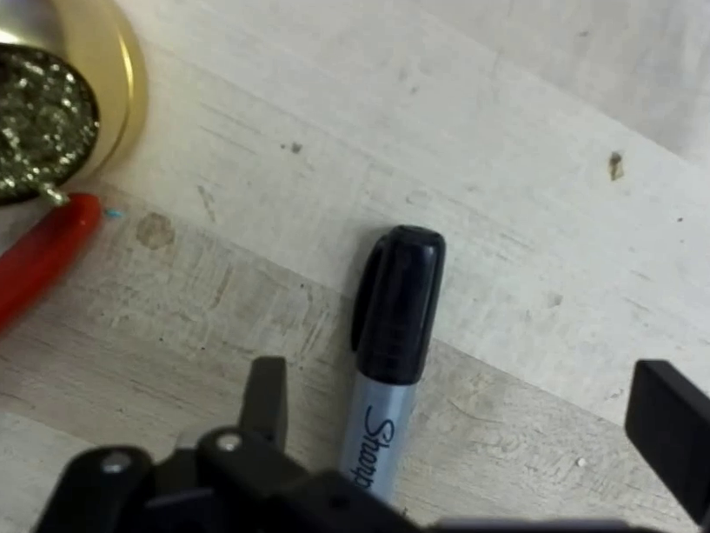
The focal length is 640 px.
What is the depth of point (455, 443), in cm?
24.3
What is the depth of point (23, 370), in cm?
22.6
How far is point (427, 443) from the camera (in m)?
0.242
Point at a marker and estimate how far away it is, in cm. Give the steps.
Position in the image: (400, 283)
Endpoints: (355, 355), (423, 367)
Span in pixels = √((423 − 355)² + (367 − 355)²) = 69 px
True span ≈ 2.2 cm
Distance from the camera = focal length × true span / span in pixels = 640 × 2.2 / 69 = 20.4 cm
